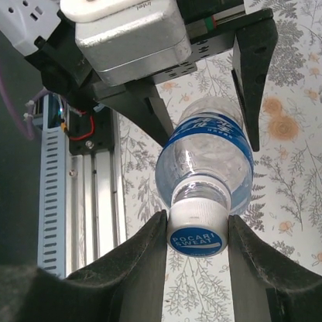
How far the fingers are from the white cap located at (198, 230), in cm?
1.3 centimetres
